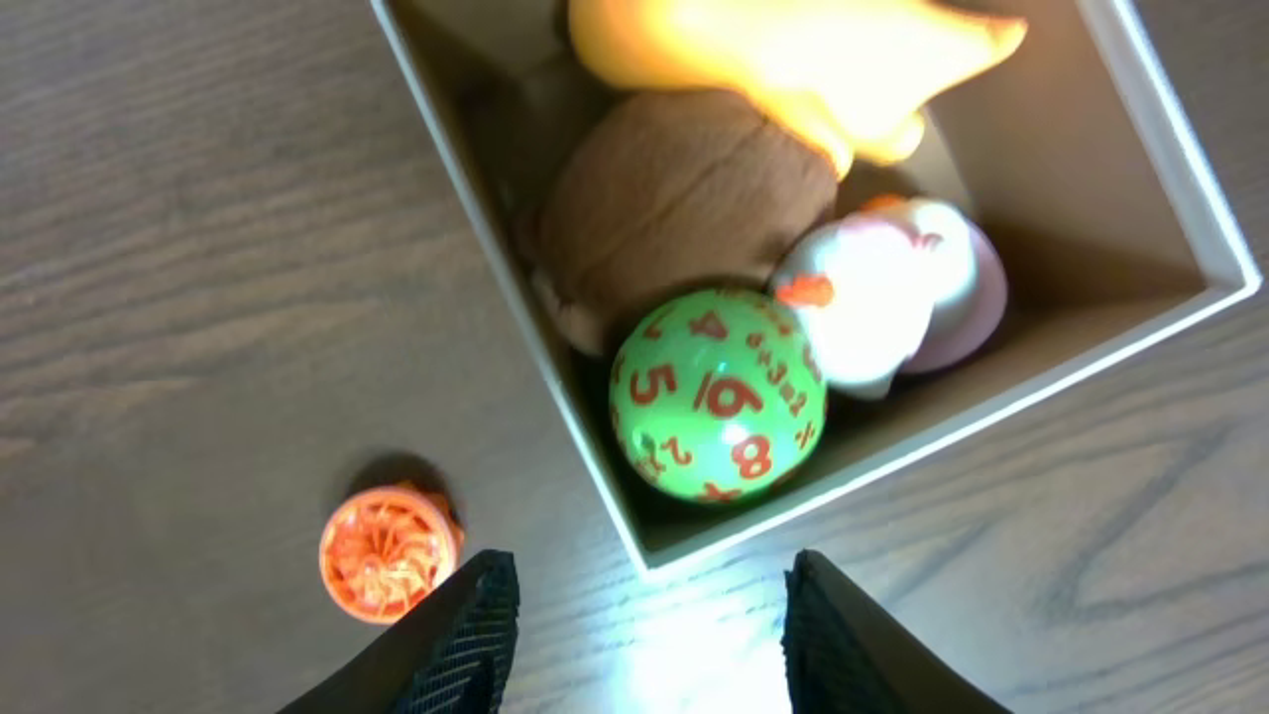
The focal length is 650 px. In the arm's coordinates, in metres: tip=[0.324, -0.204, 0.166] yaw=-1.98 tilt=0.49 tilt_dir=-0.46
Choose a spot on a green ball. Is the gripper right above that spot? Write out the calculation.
Green ball: at (716, 393)
Spot straight below the gripper: (626, 486)
Gap right in the image: about 0.023 m
Gap up in the image: about 0.026 m
Image right, in the arm's axes = (cos(yaw), sin(yaw)) = (cos(-1.98), sin(-1.98)) = (-0.398, -0.917)
Image up, in the arm's axes = (-sin(yaw), cos(yaw)) = (0.917, -0.398)
Move = gap right * image right + gap up * image up = 0.023 * (-0.398, -0.917) + 0.026 * (0.917, -0.398) = (0.015, -0.031) m
Goal = tip + move = (0.324, -0.204) + (0.015, -0.031) = (0.339, -0.235) m
Length of the move = sqrt(0.015^2 + (-0.031)^2) = 0.034 m
Lined up (within 0.02 m)? 0.034 >= 0.02, so no
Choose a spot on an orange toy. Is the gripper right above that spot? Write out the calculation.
Orange toy: at (389, 536)
Spot straight below the gripper: (626, 486)
Gap right in the image: about -0.089 m
Gap up in the image: about -0.031 m
Image right, in the arm's axes = (cos(yaw), sin(yaw)) = (cos(-1.98), sin(-1.98)) = (-0.398, -0.917)
Image up, in the arm's axes = (-sin(yaw), cos(yaw)) = (0.917, -0.398)
Move = gap right * image right + gap up * image up = -0.089 * (-0.398, -0.917) + (-0.031) * (0.917, -0.398) = (0.007, 0.094) m
Goal = tip + move = (0.324, -0.204) + (0.007, 0.094) = (0.331, -0.110) m
Length of the move = sqrt(0.007^2 + 0.094^2) = 0.094 m
Lined up (within 0.02 m)? 0.094 >= 0.02, so no
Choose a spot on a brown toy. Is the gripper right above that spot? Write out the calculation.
Brown toy: at (694, 189)
Spot straight below the gripper: (626, 486)
Gap right in the image: about 0.020 m
Gap up in the image: about 0.087 m
Image right, in the arm's axes = (cos(yaw), sin(yaw)) = (cos(-1.98), sin(-1.98)) = (-0.398, -0.917)
Image up, in the arm's axes = (-sin(yaw), cos(yaw)) = (0.917, -0.398)
Move = gap right * image right + gap up * image up = 0.020 * (-0.398, -0.917) + 0.087 * (0.917, -0.398) = (0.072, -0.053) m
Goal = tip + move = (0.324, -0.204) + (0.072, -0.053) = (0.396, -0.257) m
Length of the move = sqrt(0.072^2 + (-0.053)^2) = 0.089 m
Lined up (within 0.02 m)? 0.089 >= 0.02, so no
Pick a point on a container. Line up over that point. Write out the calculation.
Container: at (1059, 151)
Spot straight below the gripper: (626, 486)
Gap right in the image: about 0.145 m
Gap up in the image: about 0.109 m
Image right, in the arm's axes = (cos(yaw), sin(yaw)) = (cos(-1.98), sin(-1.98)) = (-0.398, -0.917)
Image up, in the arm's axes = (-sin(yaw), cos(yaw)) = (0.917, -0.398)
Move = gap right * image right + gap up * image up = 0.145 * (-0.398, -0.917) + 0.109 * (0.917, -0.398) = (0.042, -0.176) m
Goal = tip + move = (0.324, -0.204) + (0.042, -0.176) = (0.366, -0.380) m
Length of the move = sqrt(0.042^2 + (-0.176)^2) = 0.181 m
Lined up before the move (within 0.02 m)? 0.181 >= 0.02, so no
